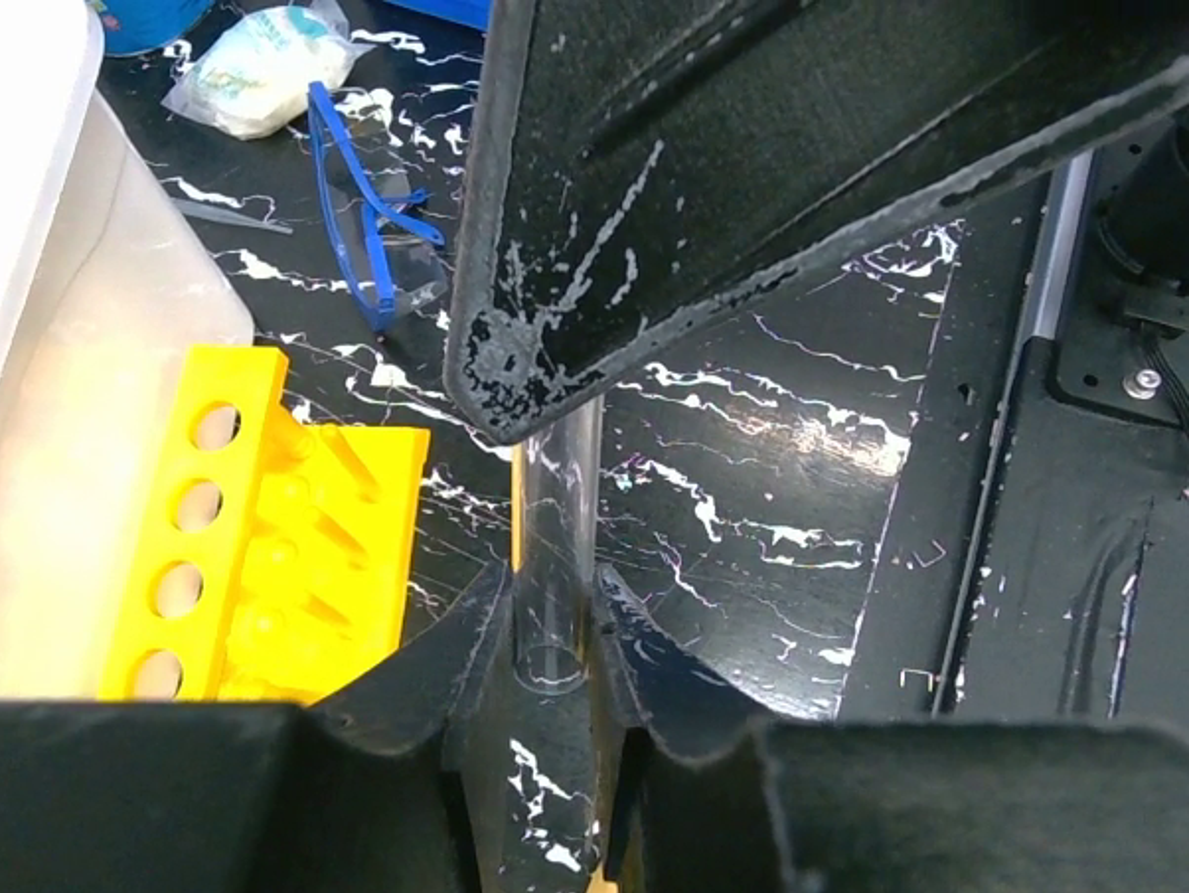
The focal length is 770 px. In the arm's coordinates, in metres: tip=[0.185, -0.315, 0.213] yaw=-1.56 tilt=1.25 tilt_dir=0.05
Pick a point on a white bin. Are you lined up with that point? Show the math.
White bin: at (64, 326)
Where the gripper would land if it went straight down: (549, 581)
Error right in the image ≈ -0.174 m
Error up in the image ≈ 0.105 m
Image right, in the arm's axes = (cos(yaw), sin(yaw)) = (cos(-1.56), sin(-1.56)) = (0.011, -1.000)
Image up, in the arm's axes = (-sin(yaw), cos(yaw)) = (1.000, 0.011)
Move = error right × image right + error up × image up = -0.174 × (0.011, -1.000) + 0.105 × (1.000, 0.011) = (0.103, 0.175) m
Goal = tip + move = (0.185, -0.315) + (0.103, 0.175) = (0.288, -0.140) m
Length of the move = √(0.103² + 0.175²) = 0.203 m
Lined up (within 0.02 m)? 0.203 ≥ 0.02, so no
